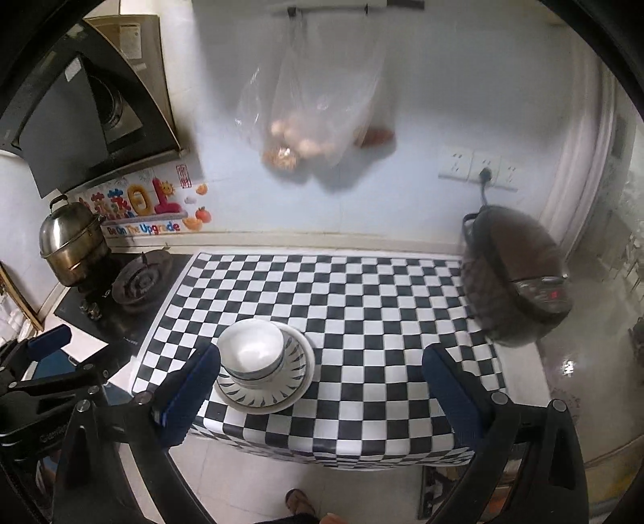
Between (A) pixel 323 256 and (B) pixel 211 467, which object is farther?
(B) pixel 211 467

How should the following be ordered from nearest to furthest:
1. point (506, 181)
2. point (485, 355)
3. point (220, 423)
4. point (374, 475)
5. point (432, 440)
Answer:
point (432, 440), point (220, 423), point (485, 355), point (506, 181), point (374, 475)

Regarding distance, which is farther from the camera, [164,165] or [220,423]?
[164,165]

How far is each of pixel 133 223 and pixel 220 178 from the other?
49.7 centimetres

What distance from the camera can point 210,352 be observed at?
0.349ft

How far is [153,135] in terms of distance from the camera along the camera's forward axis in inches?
17.47

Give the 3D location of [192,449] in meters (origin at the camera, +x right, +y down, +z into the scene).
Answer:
(-0.615, 0.867, 0.863)

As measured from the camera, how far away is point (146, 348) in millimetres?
485

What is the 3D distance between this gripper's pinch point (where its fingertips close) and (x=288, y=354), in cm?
35.5

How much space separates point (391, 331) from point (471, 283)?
8.51 inches

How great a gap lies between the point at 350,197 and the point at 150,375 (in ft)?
2.185

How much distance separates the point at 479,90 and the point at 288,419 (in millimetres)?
796

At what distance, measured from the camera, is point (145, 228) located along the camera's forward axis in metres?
0.791

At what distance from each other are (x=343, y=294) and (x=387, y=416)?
308 mm

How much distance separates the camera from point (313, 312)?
0.566 metres

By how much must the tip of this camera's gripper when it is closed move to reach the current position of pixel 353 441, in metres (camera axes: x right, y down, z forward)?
(0.057, 0.253, 0.219)

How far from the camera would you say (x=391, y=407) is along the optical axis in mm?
389

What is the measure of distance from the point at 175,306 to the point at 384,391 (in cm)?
55.9

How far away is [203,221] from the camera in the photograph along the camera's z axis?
2.444 feet

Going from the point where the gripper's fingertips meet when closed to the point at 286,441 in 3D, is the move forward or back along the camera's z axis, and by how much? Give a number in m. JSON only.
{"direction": "forward", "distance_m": 0.225}

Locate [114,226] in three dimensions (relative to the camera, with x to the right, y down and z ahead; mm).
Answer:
(-892, -198, 799)

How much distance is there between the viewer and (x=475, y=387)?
0.076 m

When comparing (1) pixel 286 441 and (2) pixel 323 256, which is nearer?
(1) pixel 286 441

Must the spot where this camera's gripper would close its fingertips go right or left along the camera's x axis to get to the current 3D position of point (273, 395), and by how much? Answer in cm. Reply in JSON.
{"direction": "left", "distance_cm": 8.2}

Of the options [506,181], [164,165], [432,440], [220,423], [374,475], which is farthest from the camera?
[374,475]

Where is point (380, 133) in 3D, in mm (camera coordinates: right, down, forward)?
(135, -302, 470)

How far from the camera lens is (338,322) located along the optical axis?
21.32 inches
